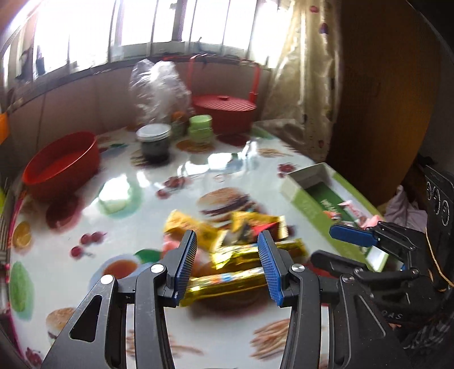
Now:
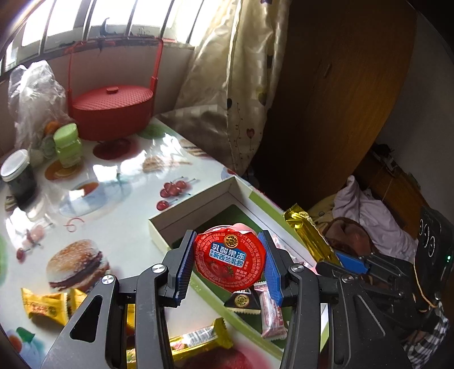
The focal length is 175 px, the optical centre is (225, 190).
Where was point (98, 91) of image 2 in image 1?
[211, 96]
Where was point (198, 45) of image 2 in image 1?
[275, 67]
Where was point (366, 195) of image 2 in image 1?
[413, 207]
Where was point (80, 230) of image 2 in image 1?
[226, 182]
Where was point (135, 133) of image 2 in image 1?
[244, 132]
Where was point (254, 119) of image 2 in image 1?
[323, 132]
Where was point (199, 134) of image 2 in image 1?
hidden
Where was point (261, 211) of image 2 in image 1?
[339, 186]
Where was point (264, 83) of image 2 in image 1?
[329, 102]
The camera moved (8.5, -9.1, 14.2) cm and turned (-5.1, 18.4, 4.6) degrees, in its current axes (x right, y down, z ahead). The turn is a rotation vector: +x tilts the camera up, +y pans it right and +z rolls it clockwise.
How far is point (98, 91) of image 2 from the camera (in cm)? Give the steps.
Same point in image 1: (211, 96)
Lens distortion: too large to triangulate
Estimated depth ~ 29.4 cm
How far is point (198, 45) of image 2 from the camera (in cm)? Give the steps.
Same point in image 1: (275, 67)
Lens distortion: too large to triangulate
Estimated depth ~ 50.9 cm
